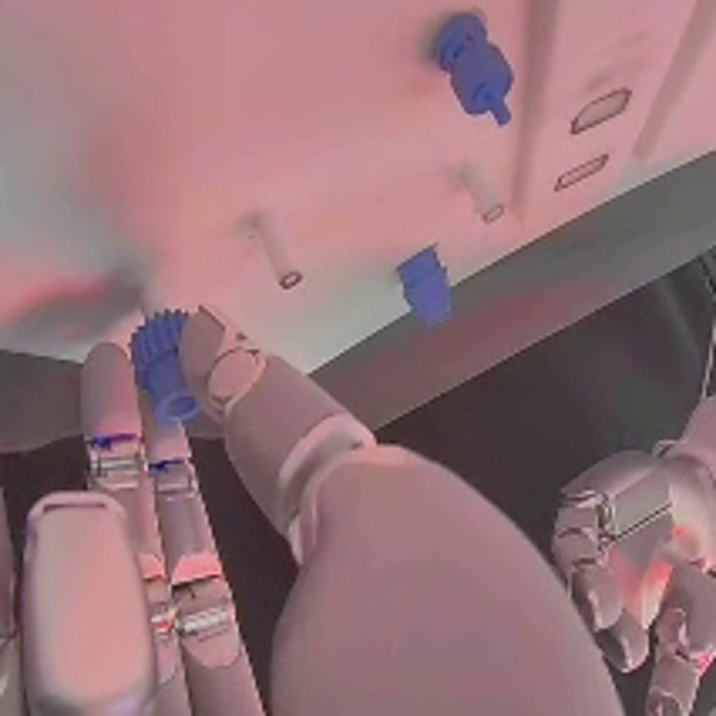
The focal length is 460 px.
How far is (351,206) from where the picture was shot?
15.4 centimetres

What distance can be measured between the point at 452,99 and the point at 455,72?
2.3 centimetres

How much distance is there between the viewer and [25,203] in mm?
81

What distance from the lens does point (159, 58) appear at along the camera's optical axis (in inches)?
3.00

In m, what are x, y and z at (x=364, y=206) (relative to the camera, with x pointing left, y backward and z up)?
(-0.003, -0.157, 0.042)

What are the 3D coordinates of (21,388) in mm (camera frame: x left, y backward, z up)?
(121, -137, -2)

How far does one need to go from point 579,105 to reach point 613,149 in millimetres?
48

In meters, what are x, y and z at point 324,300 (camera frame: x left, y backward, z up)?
(0.015, -0.208, 0.021)

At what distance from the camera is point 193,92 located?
0.087 m

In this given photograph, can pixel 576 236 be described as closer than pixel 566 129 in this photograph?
No

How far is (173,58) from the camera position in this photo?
7.8 cm

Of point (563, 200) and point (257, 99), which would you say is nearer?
point (257, 99)

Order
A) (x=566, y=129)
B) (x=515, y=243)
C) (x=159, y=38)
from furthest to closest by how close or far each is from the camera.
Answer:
1. (x=515, y=243)
2. (x=566, y=129)
3. (x=159, y=38)

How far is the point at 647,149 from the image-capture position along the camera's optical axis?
189mm

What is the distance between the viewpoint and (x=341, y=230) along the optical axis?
0.164 m

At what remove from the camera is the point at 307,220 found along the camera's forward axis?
149mm

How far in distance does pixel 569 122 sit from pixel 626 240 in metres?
0.234

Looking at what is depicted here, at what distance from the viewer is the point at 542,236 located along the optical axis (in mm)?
260

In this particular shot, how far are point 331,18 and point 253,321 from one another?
0.119m

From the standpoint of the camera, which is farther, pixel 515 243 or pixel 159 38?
pixel 515 243

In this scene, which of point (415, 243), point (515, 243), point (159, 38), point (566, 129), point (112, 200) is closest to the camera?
point (159, 38)

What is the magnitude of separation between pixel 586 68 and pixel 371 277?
4.50 inches

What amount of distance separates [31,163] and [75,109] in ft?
0.044
